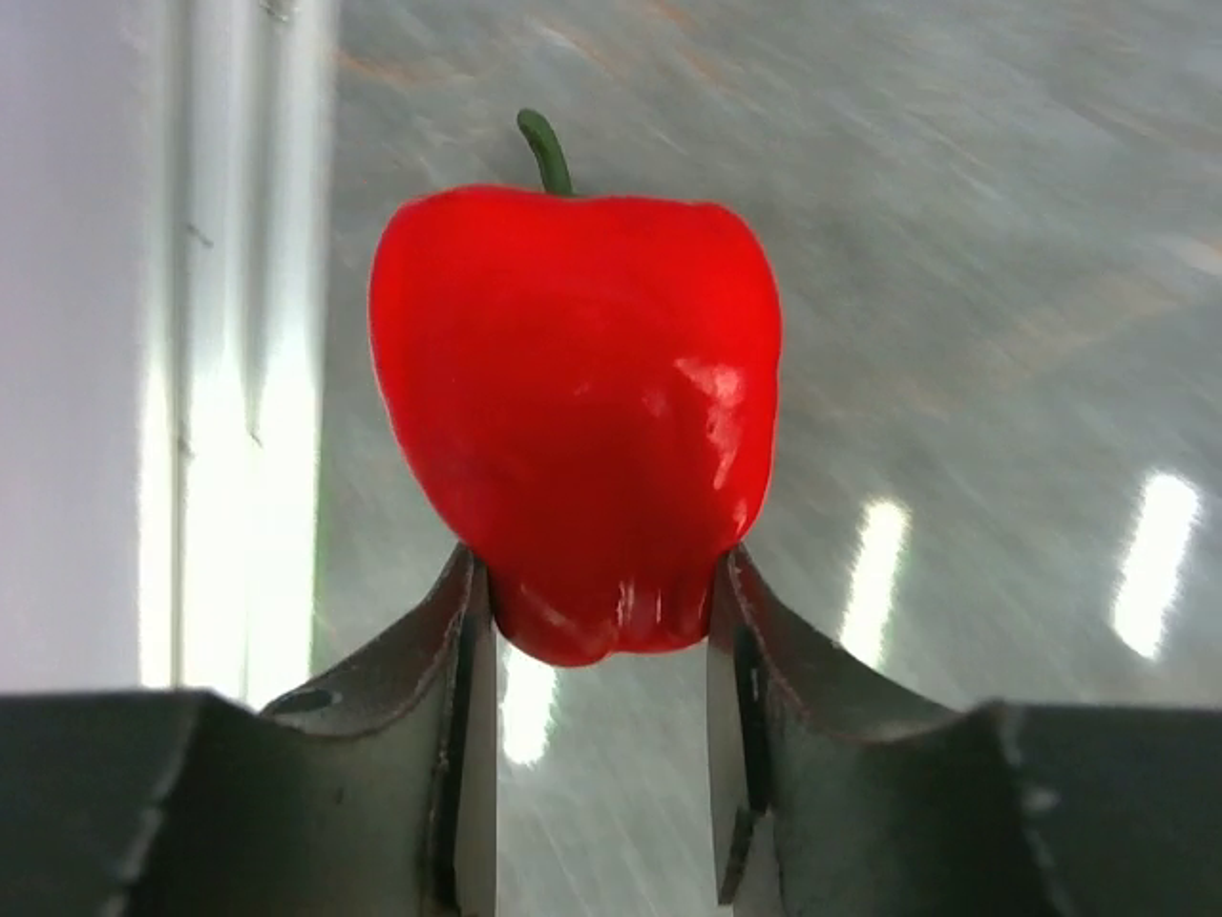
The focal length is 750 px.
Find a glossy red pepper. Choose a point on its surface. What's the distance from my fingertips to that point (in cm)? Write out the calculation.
Where the fingertips would meet: at (613, 555), depth ≈ 14.9 cm
Glossy red pepper: at (573, 402), depth ≈ 11.5 cm
Forward = object depth − fingertip depth = 11.5 − 14.9 = -3.4 cm
Right of the fingertips ≈ -0.6 cm
Down from the fingertips ≈ -2.8 cm
Distance = √(forward² + right² + down²) = √((-3.4)² + (-0.6)² + (-2.8)²) = 4.4 cm
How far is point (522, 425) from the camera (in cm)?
11.6
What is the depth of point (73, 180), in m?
0.205
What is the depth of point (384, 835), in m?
0.061
